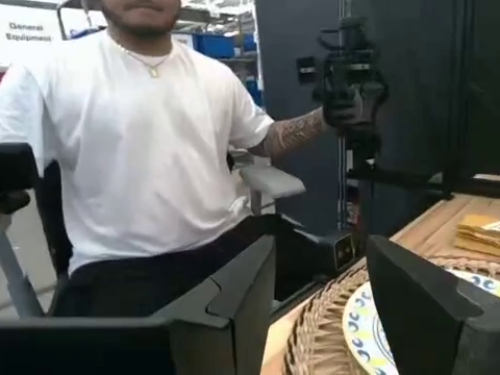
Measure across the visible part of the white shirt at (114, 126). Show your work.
Real span ≈ 44.3 cm
Opposite edges: (53, 50), (208, 241)
Apparent span = √((208 - 53)² + (241 - 50)²) = 246 px
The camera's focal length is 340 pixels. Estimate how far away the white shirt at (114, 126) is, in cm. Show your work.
Depth = focal length × real span / apparent span = 340 × 44.3 / 246 = 61.2 cm
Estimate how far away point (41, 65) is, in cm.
54.5
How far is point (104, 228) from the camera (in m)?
0.637
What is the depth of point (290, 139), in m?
0.876
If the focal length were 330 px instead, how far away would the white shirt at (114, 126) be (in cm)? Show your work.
Depth = focal length × real span / apparent span = 330 × 44.3 / 246 = 59.4 cm
